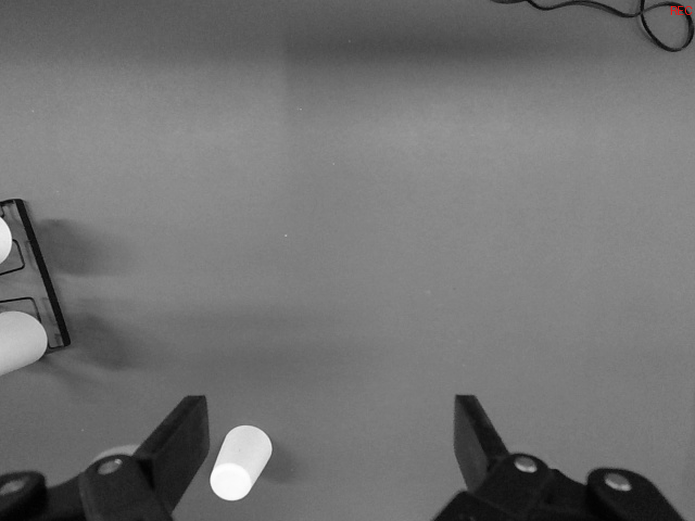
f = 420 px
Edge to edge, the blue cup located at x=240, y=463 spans 7 cm.
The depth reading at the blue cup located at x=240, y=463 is 57 cm.
